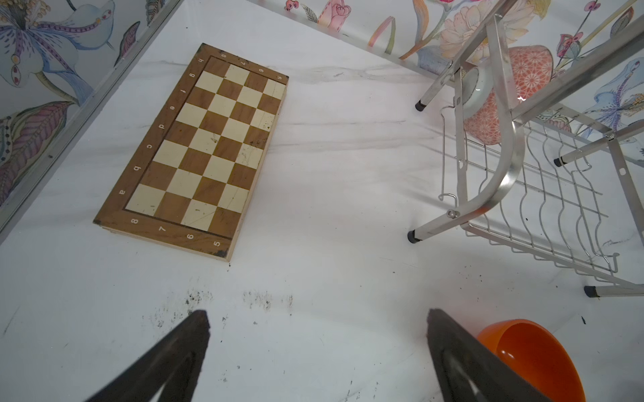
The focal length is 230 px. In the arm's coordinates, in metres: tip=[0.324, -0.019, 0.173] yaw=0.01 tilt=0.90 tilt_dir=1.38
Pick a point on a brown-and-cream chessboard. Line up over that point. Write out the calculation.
Brown-and-cream chessboard: pixel (177, 201)
Going straight down, the gripper lands at: (282, 308)
Error right in the picture ≈ -0.112 m
Error up in the picture ≈ 0.094 m
Picture right, in the arm's axes = (cos(yaw), sin(yaw)) = (cos(0.01), sin(0.01)) = (1.000, 0.010)
Picture up, in the arm's axes = (-sin(yaw), cos(yaw)) = (-0.010, 1.000)
Move = error right × picture right + error up × picture up = -0.112 × (1.000, 0.010) + 0.094 × (-0.010, 1.000) = (-0.113, 0.093) m
New position = tip + move = (0.324, -0.019) + (-0.113, 0.093) = (0.211, 0.074) m
Length of the move = √((-0.113)² + 0.093²) = 0.146 m
Lined up before the move (within 0.02 m)? 0.146 ≥ 0.02, so no
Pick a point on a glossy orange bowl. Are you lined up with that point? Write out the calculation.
Glossy orange bowl: pixel (520, 341)
Going straight down, the gripper lands at: (282, 308)
Error right in the picture ≈ 0.275 m
Error up in the picture ≈ -0.035 m
Picture right, in the arm's axes = (cos(yaw), sin(yaw)) = (cos(0.01), sin(0.01)) = (1.000, 0.010)
Picture up, in the arm's axes = (-sin(yaw), cos(yaw)) = (-0.010, 1.000)
Move = error right × picture right + error up × picture up = 0.275 × (1.000, 0.010) + (-0.035) × (-0.010, 1.000) = (0.275, -0.032) m
New position = tip + move = (0.324, -0.019) + (0.275, -0.032) = (0.599, -0.051) m
Length of the move = √(0.275² + (-0.032)²) = 0.277 m
Lined up (within 0.02 m)? 0.277 ≥ 0.02, so no
